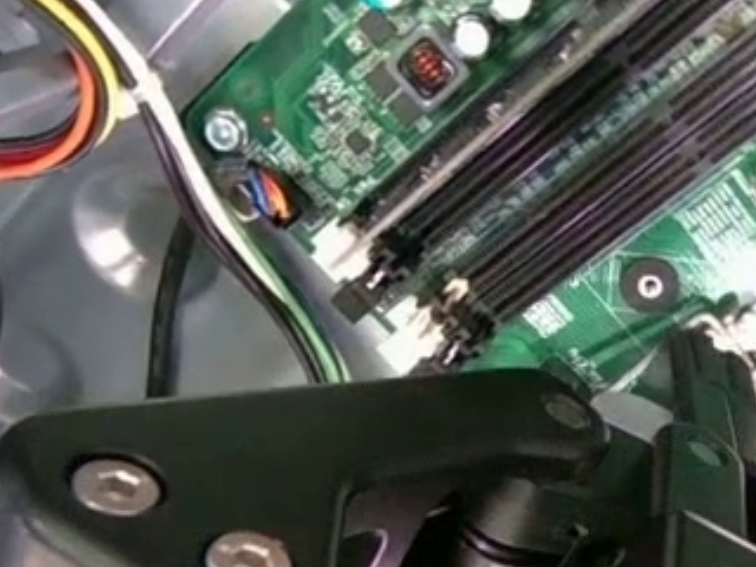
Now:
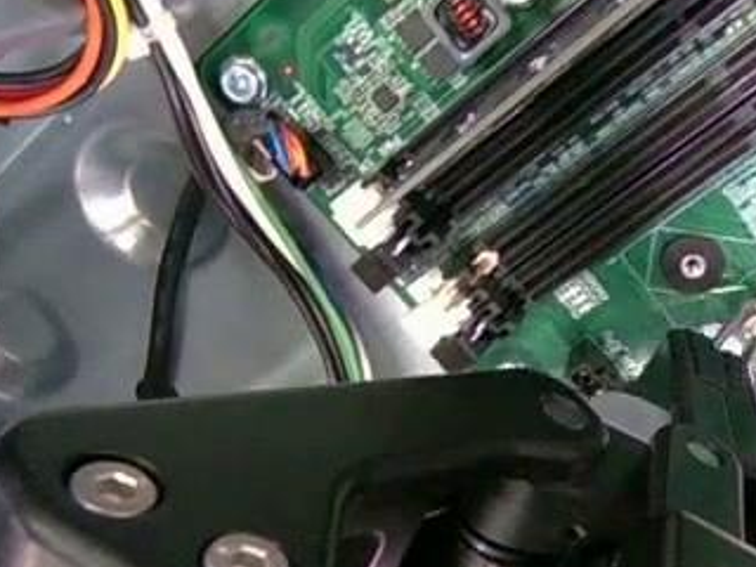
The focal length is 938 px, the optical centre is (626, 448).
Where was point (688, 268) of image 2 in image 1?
[646, 288]
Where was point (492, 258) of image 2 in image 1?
[462, 286]
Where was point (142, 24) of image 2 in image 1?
[131, 86]
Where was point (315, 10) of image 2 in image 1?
[290, 64]
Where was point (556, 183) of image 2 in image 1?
[519, 214]
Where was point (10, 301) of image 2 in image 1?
[19, 337]
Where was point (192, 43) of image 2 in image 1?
[177, 96]
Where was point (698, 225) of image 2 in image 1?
[653, 249]
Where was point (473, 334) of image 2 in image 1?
[446, 357]
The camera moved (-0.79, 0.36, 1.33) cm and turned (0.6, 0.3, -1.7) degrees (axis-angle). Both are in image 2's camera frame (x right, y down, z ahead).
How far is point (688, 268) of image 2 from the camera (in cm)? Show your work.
Match in image 1: (646, 288)
Lens distortion: small
Without the rotation = (646, 288) rotated by (-0.6, -0.3, 1.7) degrees = (646, 299)
Parallax in x = 646 - 688 = -42 px
Pixels from centre = 646 - 626 = 20 px
Depth = (focal length * move right - pixels from centre * move ahead) / parallax = (938 * (-0.79) - 20 * 1.33) / (-42) = (-741.02 - 26.6) / (-42) = -767.62 / (-42) = 18.3 cm
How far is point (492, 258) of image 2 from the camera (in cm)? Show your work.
Match in image 1: (462, 286)
Lens distortion: small
Without the rotation = (462, 286) rotated by (-0.6, -0.3, 1.7) degrees = (462, 291)
Parallax in y = 291 - 258 = 33 px
Pixels from centre = 291 - 448 = -157 px
Depth = (focal length * move down - pixels from centre * move ahead) / parallax = (938 * 0.36 - (-157) * 1.33) / 33 = (337.68 - (-208.81)) / 33 = 546.49 / 33 = 16.6 cm
